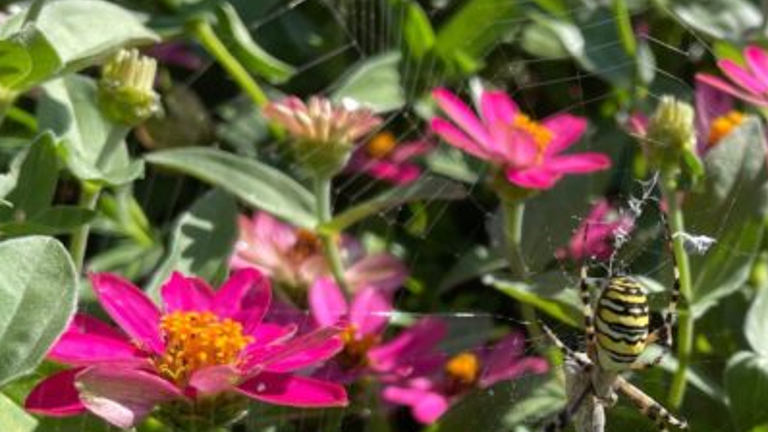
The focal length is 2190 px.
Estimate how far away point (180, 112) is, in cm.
54.2
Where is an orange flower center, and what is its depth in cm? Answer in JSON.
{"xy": [197, 344], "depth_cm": 37.6}
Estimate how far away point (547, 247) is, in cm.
49.0
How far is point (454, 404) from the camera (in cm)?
46.2
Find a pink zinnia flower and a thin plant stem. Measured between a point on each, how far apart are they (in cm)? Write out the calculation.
Pink zinnia flower: pixel (184, 351), depth ≈ 37.5 cm
Thin plant stem: pixel (687, 294), depth ≈ 44.2 cm
Difference in the image plane ≈ 8.9 cm
Depth difference = 44.2 − 37.5 = 6.7 cm
Straight-line distance = √(difference in the image plane² + depth difference²) = √(8.9² + 6.7²) = 11.1 cm
